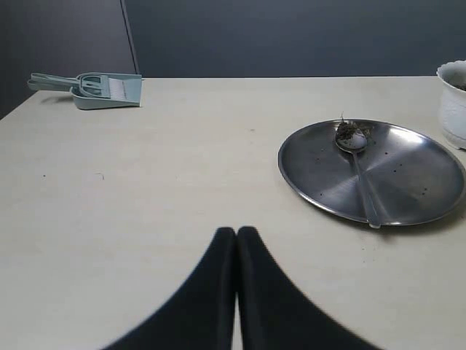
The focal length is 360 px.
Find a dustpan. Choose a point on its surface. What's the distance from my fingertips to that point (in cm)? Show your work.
Where the fingertips would meet: pixel (236, 254), depth ≈ 12.0 cm
Dustpan: pixel (103, 89), depth ≈ 62.3 cm
Forward = object depth − fingertip depth = 62.3 − 12.0 = 50.3 cm
Right of the fingertips ≈ -22.4 cm
Down from the fingertips ≈ -15.2 cm
Total distance = √(forward² + right² + down²) = √(50.3² + (-22.4)² + (-15.2)²) = 57.1 cm
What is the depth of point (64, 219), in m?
0.380
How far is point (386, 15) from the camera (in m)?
0.841
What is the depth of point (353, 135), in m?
0.468
